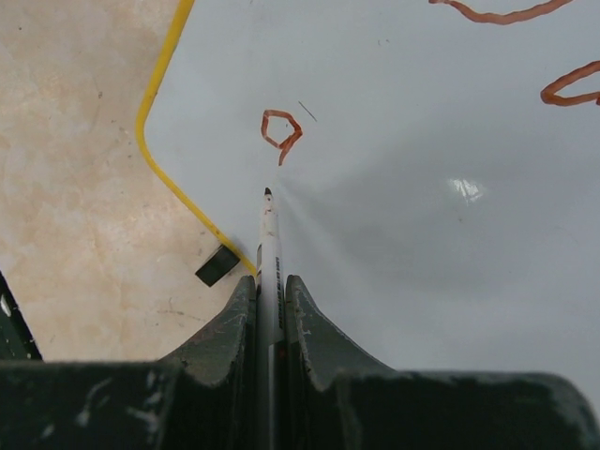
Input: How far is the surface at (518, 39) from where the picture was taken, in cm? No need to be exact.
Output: approximately 12 centimeters
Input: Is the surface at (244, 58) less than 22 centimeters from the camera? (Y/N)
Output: Y
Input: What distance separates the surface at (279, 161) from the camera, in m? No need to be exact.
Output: approximately 0.19 meters
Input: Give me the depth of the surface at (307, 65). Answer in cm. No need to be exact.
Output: approximately 15 centimeters
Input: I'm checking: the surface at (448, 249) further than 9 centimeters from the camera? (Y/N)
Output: Y
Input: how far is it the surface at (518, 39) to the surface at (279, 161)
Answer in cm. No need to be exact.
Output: approximately 10 centimeters
